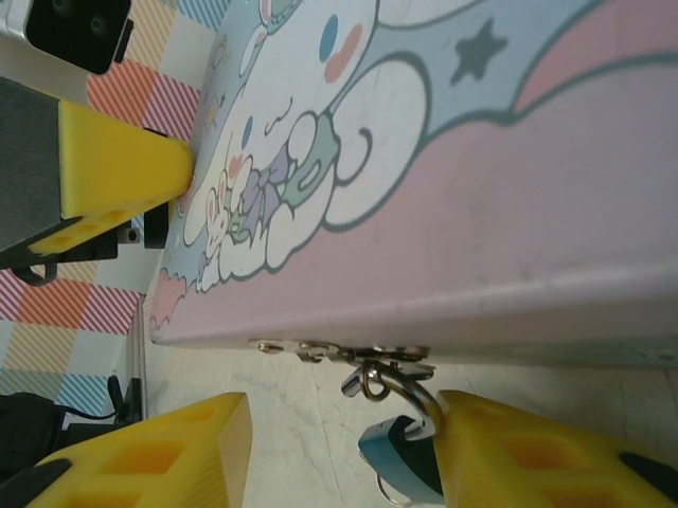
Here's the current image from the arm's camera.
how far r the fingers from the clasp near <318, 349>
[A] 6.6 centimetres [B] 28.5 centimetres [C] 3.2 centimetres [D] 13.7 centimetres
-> C
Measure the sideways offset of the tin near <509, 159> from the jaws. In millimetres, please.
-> 11 millimetres right
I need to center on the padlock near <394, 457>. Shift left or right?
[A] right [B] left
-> A
